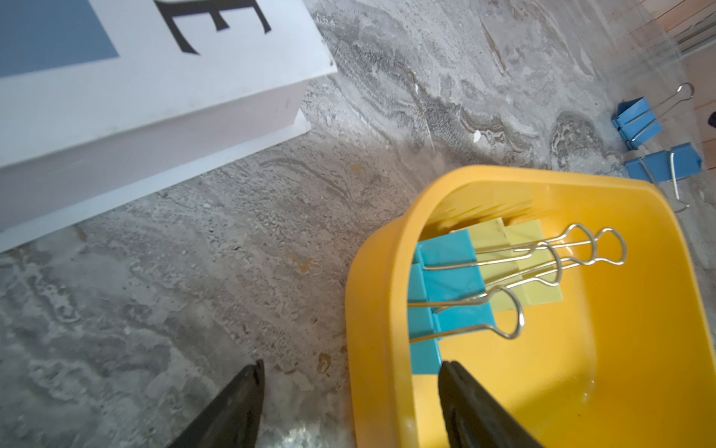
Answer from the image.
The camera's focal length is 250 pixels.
Measured from the fingertips, the shallow yellow plastic tray at (605,377) is 22.7 centimeters away.
